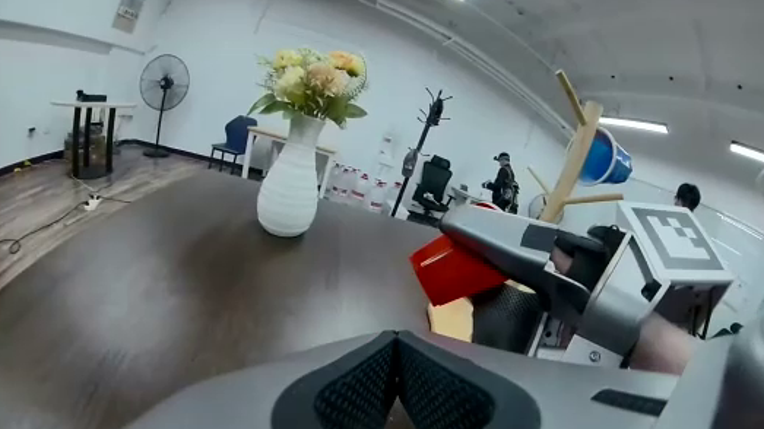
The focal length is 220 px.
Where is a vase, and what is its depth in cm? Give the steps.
Location: (288, 202)
Edge pixels: (269, 171), (318, 181)
Span in the image = sqrt((318 - 269)^2 + (181 - 171)^2) = 50 px
True span: about 7.9 cm
Distance = focal length * true span / span in the image = 220 * 7.9 / 50 = 34.8 cm
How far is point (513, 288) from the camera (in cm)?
17.2
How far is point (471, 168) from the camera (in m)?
3.605
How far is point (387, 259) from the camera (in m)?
0.410
